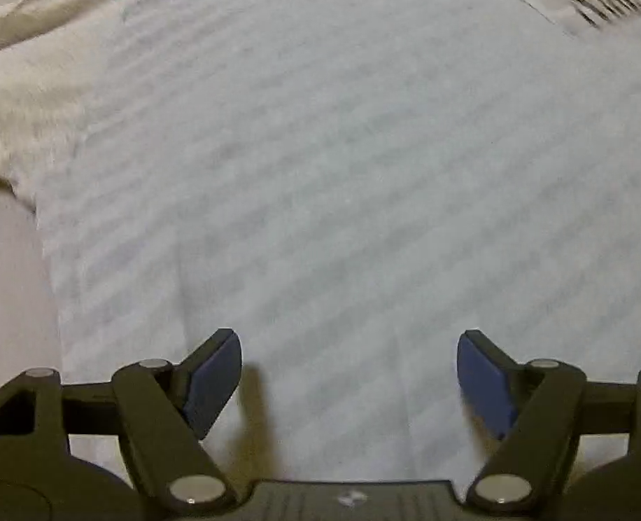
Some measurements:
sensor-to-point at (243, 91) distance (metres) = 0.24
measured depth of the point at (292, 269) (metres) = 0.20
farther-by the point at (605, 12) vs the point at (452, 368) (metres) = 0.06
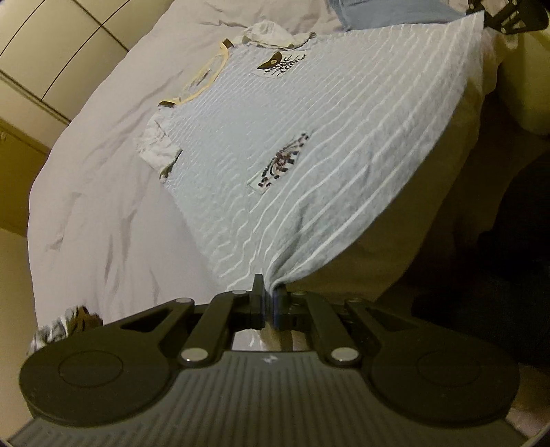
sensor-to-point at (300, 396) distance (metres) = 0.05
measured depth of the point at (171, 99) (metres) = 0.55
